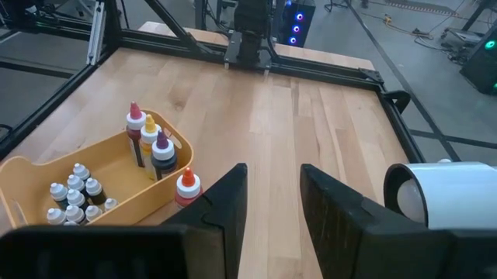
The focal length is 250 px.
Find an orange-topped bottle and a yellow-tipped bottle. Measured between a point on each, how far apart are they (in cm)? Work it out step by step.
Orange-topped bottle: pixel (189, 191), depth ≈ 28.9 cm
Yellow-tipped bottle: pixel (149, 131), depth ≈ 33.2 cm
Offset in the image plane ≈ 9.4 cm
Depth offset = 33.2 − 28.9 = 4.3 cm
Distance = √(offset in the image plane² + depth offset²) = √(9.4² + 4.3²) = 10.3 cm
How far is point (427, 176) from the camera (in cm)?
29.4
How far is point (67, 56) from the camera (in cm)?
202.2
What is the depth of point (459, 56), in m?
3.260
